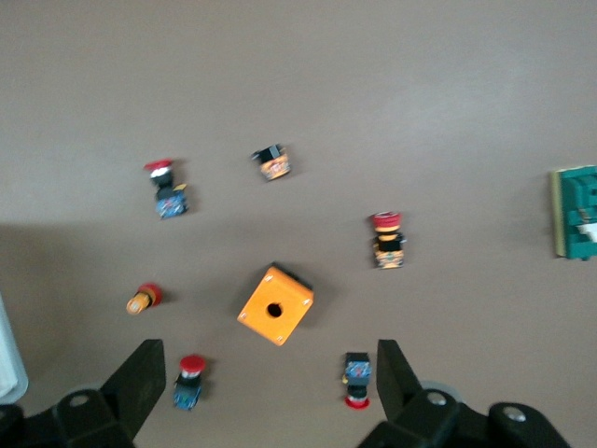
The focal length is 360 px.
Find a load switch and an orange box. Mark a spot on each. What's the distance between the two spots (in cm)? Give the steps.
Load switch: at (576, 213), depth ≈ 46.6 cm
Orange box: at (276, 303), depth ≈ 48.8 cm
Gap in the image plane ≈ 41.0 cm
Depth gap = 48.8 - 46.6 = 2.2 cm
Total distance = sqrt(gap in the image plane^2 + depth gap^2) = sqrt(41.0^2 + 2.2^2) = 41.1 cm
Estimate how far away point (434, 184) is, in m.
0.500
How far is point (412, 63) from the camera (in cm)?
47.3
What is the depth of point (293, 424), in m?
0.585
